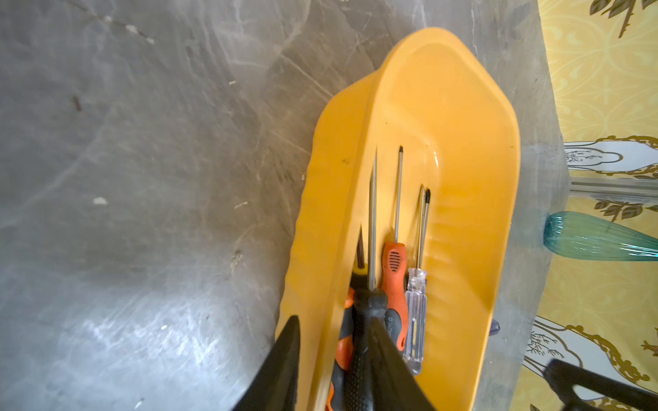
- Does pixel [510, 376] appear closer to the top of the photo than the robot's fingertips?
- No.
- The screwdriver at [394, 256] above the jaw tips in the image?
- Yes.
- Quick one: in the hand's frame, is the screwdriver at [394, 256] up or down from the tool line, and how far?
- 3.4 cm down.
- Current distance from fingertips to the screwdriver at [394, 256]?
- Approx. 10.4 cm.
